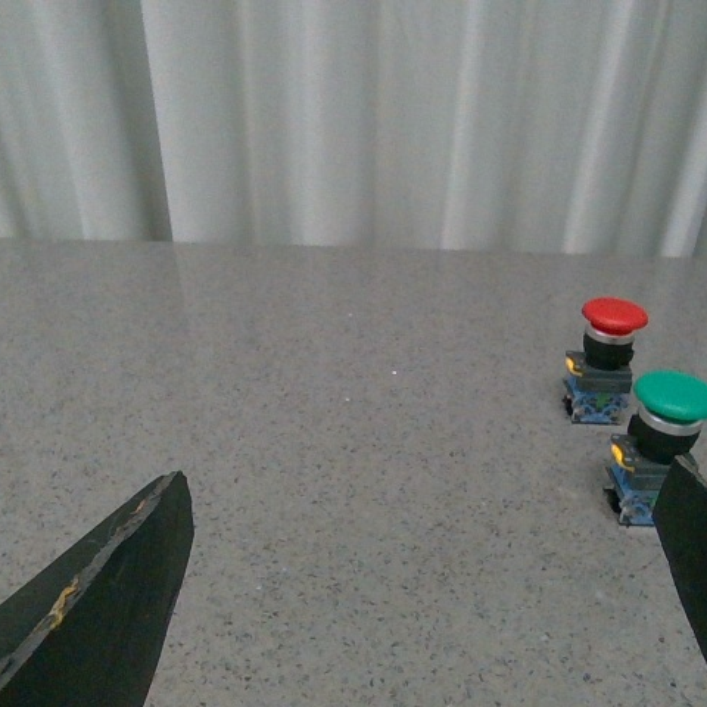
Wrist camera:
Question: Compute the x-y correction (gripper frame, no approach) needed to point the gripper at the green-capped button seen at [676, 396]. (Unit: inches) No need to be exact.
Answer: 5 inches right, then 3 inches down

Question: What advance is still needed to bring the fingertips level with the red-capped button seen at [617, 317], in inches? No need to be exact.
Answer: about 9 inches

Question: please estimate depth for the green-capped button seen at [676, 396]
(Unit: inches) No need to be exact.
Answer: about 11 inches

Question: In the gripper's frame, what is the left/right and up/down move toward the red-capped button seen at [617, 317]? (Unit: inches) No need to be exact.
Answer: 6 inches right, then 3 inches down

